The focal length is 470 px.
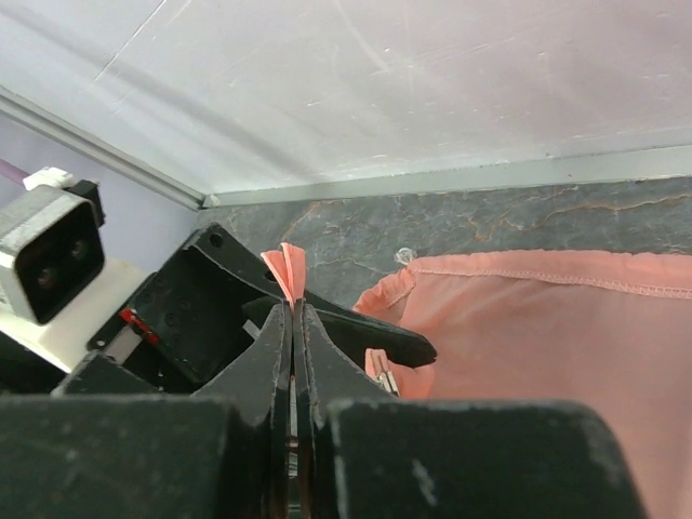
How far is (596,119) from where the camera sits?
0.299 metres

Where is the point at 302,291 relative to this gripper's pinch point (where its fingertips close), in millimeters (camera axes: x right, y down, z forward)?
(2, -7, 1)

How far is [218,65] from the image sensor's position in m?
0.380

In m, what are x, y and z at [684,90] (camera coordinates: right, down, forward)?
(0.173, -0.087, 0.257)

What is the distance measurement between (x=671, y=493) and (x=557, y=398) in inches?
2.38

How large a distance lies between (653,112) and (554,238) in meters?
0.085

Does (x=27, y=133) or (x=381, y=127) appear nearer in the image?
(x=381, y=127)

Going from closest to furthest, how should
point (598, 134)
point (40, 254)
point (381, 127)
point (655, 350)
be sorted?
point (40, 254) → point (655, 350) → point (598, 134) → point (381, 127)

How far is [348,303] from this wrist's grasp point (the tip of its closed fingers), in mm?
269

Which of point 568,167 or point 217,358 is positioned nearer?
point 217,358

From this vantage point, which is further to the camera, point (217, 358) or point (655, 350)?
point (655, 350)

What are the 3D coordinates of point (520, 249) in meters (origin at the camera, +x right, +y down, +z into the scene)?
(0.114, -0.007, 0.321)

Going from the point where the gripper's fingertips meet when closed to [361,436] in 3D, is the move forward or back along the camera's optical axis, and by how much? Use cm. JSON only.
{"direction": "back", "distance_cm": 11.6}

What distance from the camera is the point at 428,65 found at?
0.988 ft

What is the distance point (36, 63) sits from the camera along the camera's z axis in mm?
493

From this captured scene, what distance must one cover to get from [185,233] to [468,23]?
25.96 inches

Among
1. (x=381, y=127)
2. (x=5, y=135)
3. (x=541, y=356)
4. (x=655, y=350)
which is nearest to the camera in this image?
(x=655, y=350)

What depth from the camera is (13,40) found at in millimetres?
455

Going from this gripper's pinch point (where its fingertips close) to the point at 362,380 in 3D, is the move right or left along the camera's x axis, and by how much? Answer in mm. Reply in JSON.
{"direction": "right", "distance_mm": 20}

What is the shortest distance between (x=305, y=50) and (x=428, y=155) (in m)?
0.139

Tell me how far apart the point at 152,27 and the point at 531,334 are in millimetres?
353

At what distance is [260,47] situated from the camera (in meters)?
0.339

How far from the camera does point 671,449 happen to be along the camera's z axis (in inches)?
8.87

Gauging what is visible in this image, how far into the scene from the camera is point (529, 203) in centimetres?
33.0

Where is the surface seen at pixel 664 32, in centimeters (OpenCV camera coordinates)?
(14.5, -10.4, 22.9)

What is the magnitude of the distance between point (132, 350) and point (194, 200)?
647 mm

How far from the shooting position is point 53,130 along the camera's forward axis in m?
0.658
